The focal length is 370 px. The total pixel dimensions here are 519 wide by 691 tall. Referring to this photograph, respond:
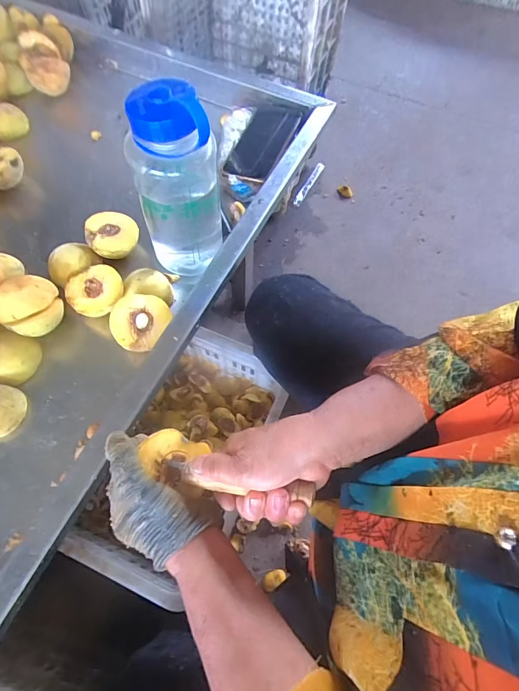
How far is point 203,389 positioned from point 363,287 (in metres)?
0.524

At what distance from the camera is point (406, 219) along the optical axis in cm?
108.4

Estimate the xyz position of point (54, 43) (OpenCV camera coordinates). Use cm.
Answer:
(-37.0, -54.5, 67.2)

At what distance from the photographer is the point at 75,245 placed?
0.480 metres

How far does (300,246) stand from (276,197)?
550mm

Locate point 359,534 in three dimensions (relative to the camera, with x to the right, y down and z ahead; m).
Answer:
(0.077, 0.145, 0.287)

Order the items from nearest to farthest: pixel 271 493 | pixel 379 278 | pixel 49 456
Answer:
pixel 271 493 → pixel 49 456 → pixel 379 278

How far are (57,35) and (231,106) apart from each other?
358 mm

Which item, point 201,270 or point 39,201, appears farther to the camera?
point 39,201

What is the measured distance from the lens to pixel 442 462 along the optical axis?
250mm

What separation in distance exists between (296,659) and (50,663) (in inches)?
20.62

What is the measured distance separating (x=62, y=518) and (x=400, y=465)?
0.951 feet

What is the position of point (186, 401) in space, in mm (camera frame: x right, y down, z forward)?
(-129, 99, 657)

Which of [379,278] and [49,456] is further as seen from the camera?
[379,278]

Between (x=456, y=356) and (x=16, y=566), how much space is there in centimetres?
39.7

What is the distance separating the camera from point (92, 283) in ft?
1.478

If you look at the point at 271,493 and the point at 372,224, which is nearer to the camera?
the point at 271,493

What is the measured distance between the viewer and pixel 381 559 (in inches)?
10.63

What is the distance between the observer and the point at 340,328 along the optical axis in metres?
0.437

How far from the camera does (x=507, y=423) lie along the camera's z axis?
23.1 centimetres

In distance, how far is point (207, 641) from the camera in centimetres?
26.0

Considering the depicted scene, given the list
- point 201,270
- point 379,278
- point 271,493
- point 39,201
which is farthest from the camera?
point 379,278

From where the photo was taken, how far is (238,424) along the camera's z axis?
0.632m
